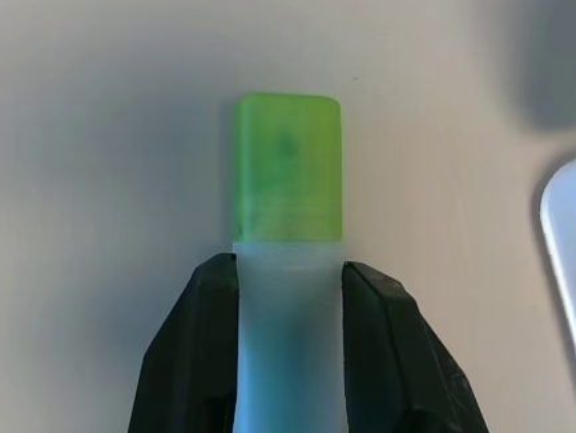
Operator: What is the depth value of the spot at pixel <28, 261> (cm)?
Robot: ~12.2 cm.
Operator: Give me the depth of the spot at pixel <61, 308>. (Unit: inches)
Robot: ~4.8 in.
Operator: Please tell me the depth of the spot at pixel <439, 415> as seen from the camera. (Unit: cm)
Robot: ~7.6 cm.
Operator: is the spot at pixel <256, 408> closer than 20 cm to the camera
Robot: Yes.
